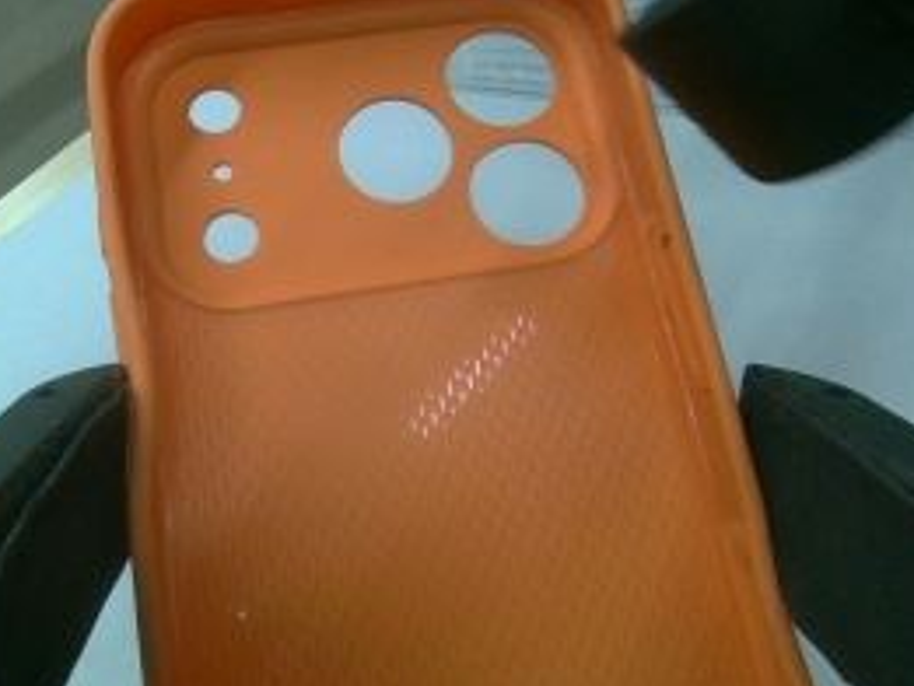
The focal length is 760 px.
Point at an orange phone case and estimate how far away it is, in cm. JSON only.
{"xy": [457, 596], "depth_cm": 8.7}
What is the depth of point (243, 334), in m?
0.095
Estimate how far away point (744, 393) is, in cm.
8.8
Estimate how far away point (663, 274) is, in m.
0.094
